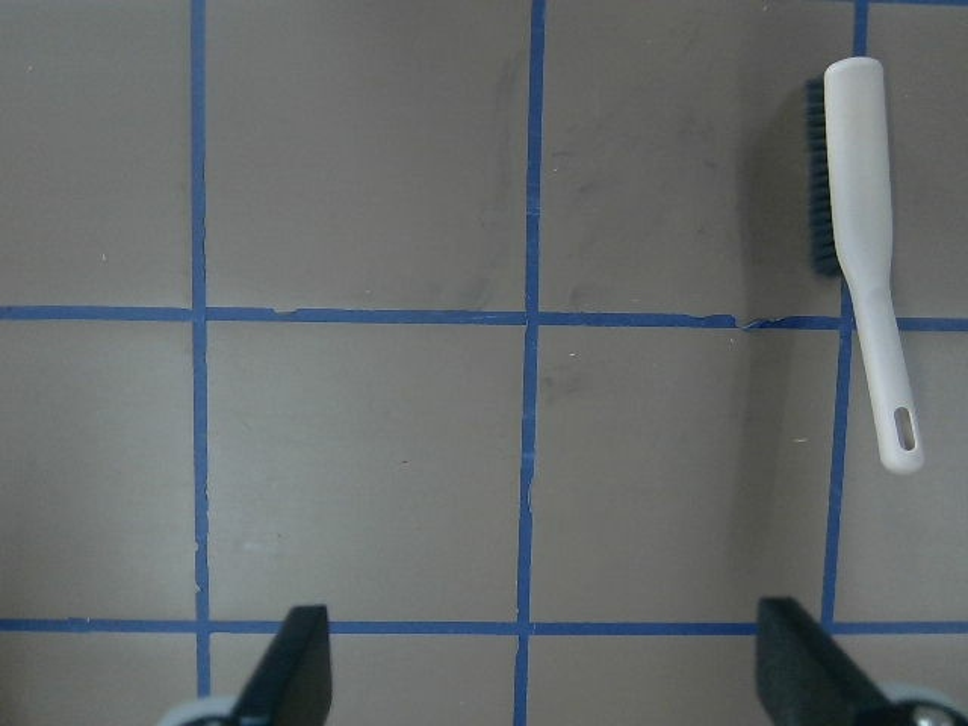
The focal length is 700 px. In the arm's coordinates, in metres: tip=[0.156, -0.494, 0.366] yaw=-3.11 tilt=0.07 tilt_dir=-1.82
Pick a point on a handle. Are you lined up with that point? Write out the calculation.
Handle: pixel (893, 401)
Spot straight below the gripper: (495, 428)
Offset right in the image ≈ 0.257 m
Offset up in the image ≈ 0.022 m
Image right, in the arm's axes = (cos(yaw), sin(yaw)) = (cos(-3.11), sin(-3.11)) = (-1.000, -0.032)
Image up, in the arm's axes = (-sin(yaw), cos(yaw)) = (0.032, -1.000)
Move = offset right * image right + offset up * image up = 0.257 * (-1.000, -0.032) + 0.022 * (0.032, -1.000) = (-0.256, -0.030) m
Target = tip + move = (0.156, -0.494) + (-0.256, -0.030) = (-0.100, -0.524) m
Length of the move = sqrt((-0.256)^2 + (-0.030)^2) = 0.258 m
Lined up (within 0.02 m)? 0.258 >= 0.02, so no
